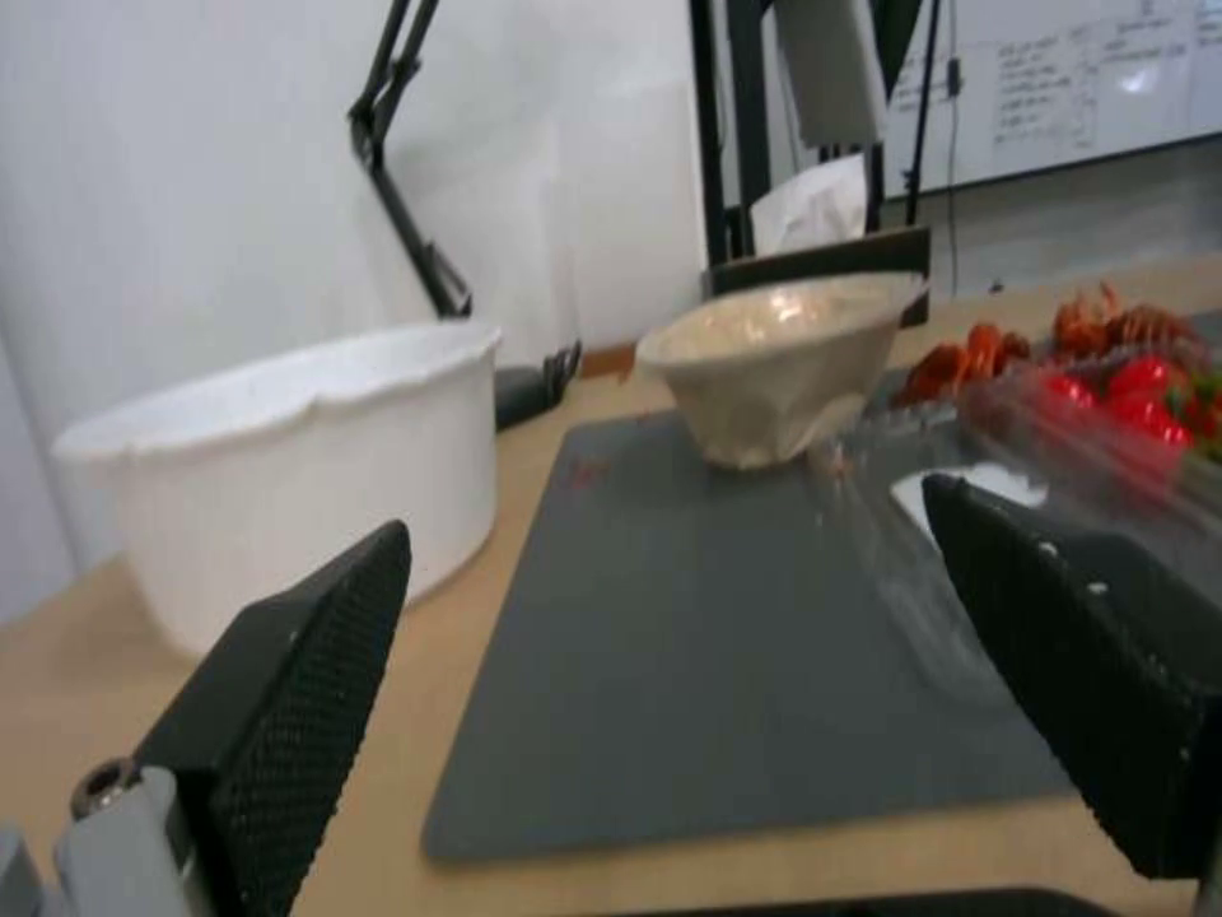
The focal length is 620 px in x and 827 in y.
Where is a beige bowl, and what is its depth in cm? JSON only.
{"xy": [770, 367], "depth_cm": 33.9}
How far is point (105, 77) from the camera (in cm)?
73.0
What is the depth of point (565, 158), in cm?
69.5
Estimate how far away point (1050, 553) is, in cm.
8.5
